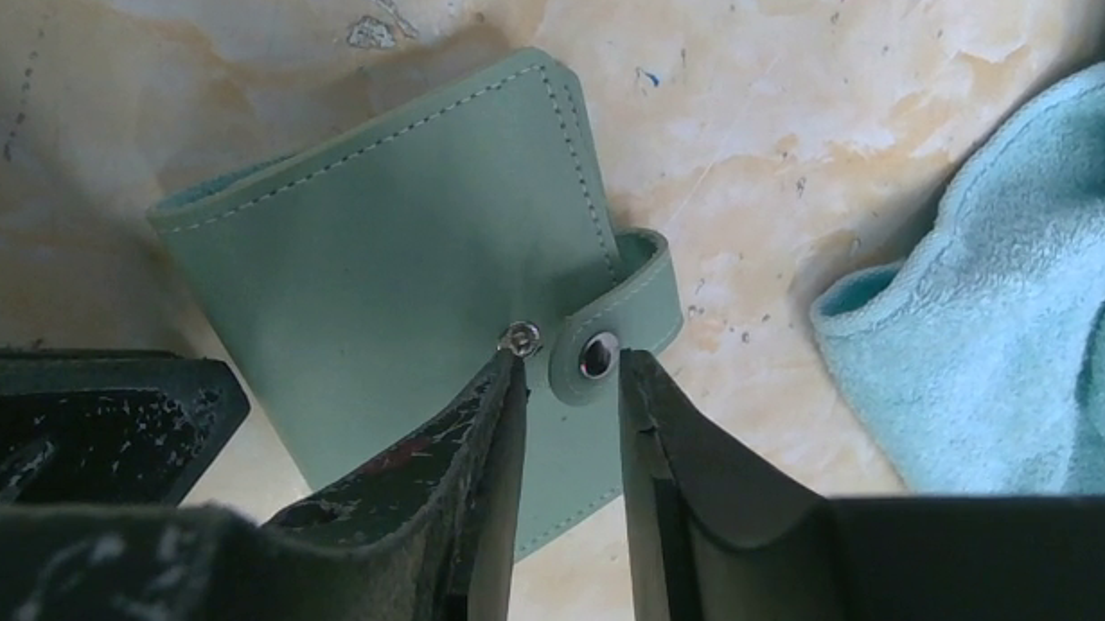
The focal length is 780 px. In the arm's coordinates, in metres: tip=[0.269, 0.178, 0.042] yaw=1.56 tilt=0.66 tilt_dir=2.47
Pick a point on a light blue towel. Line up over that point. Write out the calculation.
Light blue towel: pixel (1062, 358)
Where the gripper would land: (565, 351)
Gap right in the picture: about 0.177 m
Gap up in the picture: about -0.046 m
Picture right, in the arm's axes = (cos(yaw), sin(yaw)) = (cos(1.56), sin(1.56)) = (0.011, 1.000)
Picture up, in the arm's axes = (-sin(yaw), cos(yaw)) = (-1.000, 0.011)
Move = gap right * picture right + gap up * picture up = 0.177 * (0.011, 1.000) + (-0.046) * (-1.000, 0.011) = (0.048, 0.176) m
Goal = tip + move = (0.269, 0.178) + (0.048, 0.176) = (0.317, 0.354) m
Distance to move = sqrt(0.048^2 + 0.176^2) = 0.182 m
Lined up to begin with (within 0.02 m)? 0.182 >= 0.02, so no
